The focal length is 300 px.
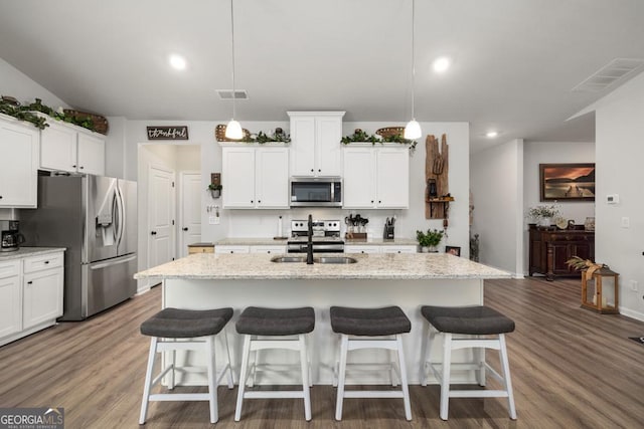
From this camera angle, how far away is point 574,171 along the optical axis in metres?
5.86

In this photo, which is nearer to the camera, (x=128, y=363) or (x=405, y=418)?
(x=405, y=418)

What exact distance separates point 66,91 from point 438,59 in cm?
475

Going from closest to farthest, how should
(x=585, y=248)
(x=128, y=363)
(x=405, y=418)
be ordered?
1. (x=405, y=418)
2. (x=128, y=363)
3. (x=585, y=248)

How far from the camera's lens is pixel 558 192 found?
5.86 metres

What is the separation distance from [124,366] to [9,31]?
3.53m

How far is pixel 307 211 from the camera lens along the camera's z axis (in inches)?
184

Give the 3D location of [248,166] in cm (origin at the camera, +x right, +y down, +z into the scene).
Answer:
(-105, -69, 423)

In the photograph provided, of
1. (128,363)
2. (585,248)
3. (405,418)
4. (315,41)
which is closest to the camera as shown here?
(405,418)

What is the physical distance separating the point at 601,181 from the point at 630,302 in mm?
1591

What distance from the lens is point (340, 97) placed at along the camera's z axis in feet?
13.2

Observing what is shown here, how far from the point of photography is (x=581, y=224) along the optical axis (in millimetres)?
5883

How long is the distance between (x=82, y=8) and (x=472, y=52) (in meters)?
3.98

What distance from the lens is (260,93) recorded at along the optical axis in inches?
155

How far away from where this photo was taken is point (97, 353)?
8.88ft

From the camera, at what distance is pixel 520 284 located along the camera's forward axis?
17.0 feet

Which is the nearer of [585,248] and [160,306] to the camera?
[160,306]

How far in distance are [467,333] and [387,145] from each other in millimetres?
3025

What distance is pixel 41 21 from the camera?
2.96 m

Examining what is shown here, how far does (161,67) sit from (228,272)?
9.75ft

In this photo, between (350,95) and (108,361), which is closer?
(108,361)

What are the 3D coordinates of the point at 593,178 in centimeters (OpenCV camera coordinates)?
(532, -71, 584)

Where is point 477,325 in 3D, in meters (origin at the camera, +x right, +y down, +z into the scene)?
(0.92, 0.66, 1.77)
